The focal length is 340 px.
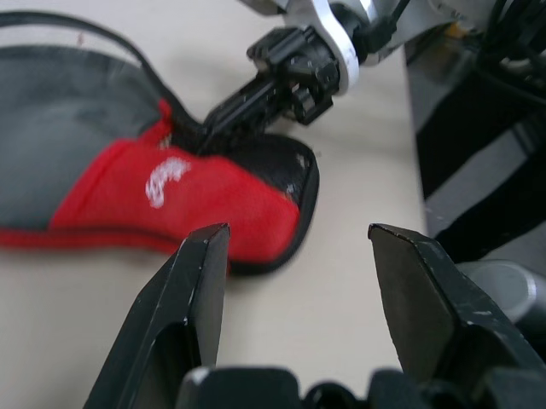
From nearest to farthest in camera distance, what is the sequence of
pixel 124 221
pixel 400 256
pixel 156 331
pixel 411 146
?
pixel 156 331
pixel 400 256
pixel 124 221
pixel 411 146

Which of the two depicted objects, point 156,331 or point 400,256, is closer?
point 156,331

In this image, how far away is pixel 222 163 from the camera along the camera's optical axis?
0.204 meters

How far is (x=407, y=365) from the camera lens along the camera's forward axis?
77mm

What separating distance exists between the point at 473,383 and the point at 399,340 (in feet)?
0.071

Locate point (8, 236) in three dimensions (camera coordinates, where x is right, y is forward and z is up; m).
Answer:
(-0.130, 0.162, -0.015)

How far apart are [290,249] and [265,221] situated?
2.3 centimetres

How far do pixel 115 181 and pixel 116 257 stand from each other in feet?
0.137

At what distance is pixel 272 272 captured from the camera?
198 millimetres

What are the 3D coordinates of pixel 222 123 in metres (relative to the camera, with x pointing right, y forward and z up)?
(-0.032, 0.208, 0.052)

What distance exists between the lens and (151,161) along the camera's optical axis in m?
0.190

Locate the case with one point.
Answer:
(102,169)

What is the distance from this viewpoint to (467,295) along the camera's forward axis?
0.065m

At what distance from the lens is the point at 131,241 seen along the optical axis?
17.7 cm

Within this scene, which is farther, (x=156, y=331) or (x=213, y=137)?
(x=213, y=137)

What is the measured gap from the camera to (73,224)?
0.555ft

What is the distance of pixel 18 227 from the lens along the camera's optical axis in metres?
0.164

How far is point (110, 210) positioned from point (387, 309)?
0.145 metres
